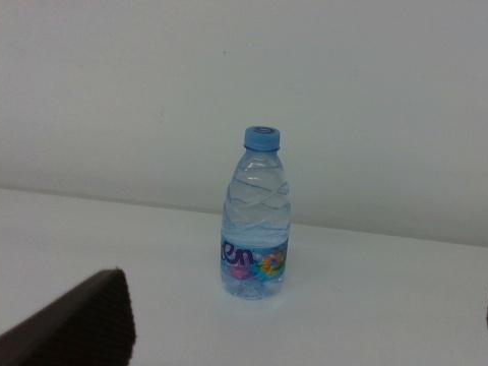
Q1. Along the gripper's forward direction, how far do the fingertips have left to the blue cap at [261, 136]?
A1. Projected onto the approach axis, the distance from the fingertips to the blue cap at [261, 136] comes to 28.4 cm.

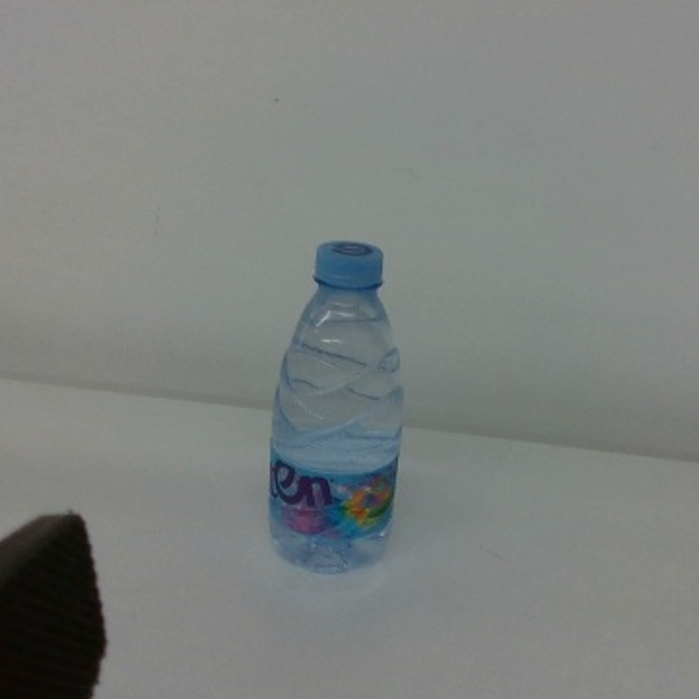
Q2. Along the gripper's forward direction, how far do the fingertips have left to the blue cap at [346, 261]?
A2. Projected onto the approach axis, the distance from the fingertips to the blue cap at [346, 261] comes to 28.4 cm.

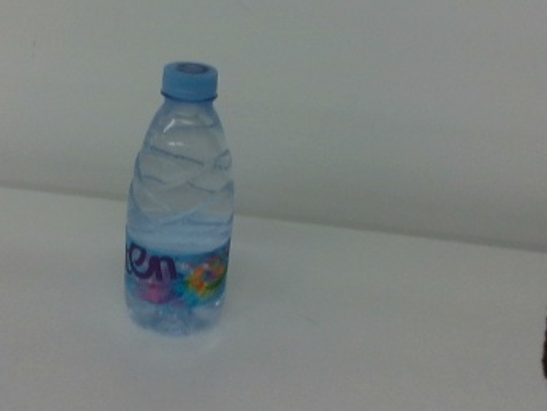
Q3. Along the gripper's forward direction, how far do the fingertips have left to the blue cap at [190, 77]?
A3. Projected onto the approach axis, the distance from the fingertips to the blue cap at [190, 77] comes to 28.3 cm.

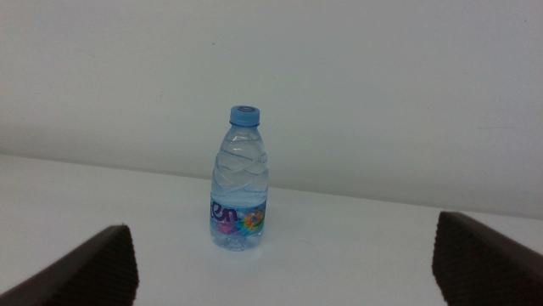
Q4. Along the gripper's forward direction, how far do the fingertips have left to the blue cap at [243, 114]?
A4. Projected onto the approach axis, the distance from the fingertips to the blue cap at [243, 114] comes to 28.4 cm.

